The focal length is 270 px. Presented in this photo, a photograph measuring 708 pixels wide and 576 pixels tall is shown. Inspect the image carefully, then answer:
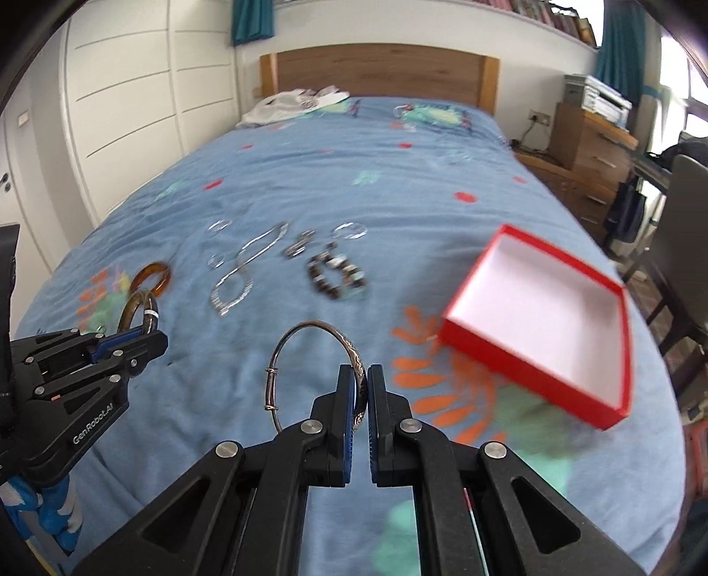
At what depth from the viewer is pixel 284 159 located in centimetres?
61.6

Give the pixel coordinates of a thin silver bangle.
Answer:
(305, 330)

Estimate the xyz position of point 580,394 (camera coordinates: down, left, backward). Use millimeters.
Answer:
(76, -181, -161)

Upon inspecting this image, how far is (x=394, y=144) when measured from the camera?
73.3cm

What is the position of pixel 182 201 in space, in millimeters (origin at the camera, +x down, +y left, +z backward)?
(-215, 379, -464)

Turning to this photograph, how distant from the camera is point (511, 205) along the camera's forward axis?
1.514 feet

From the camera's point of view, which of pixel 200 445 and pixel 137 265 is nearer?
pixel 200 445

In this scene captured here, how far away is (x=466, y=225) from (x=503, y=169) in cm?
47.5

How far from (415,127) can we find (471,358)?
1.095 m

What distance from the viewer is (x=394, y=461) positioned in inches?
2.53

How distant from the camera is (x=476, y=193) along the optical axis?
49.1cm

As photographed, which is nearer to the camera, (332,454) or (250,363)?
(332,454)

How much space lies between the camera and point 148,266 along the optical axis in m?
0.323

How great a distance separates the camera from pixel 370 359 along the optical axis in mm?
231

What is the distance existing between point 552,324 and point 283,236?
1.183 feet

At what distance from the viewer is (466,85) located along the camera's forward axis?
1.178 m

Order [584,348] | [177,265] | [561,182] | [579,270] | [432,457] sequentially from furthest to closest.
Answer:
[561,182]
[177,265]
[579,270]
[584,348]
[432,457]

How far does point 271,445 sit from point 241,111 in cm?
232.4
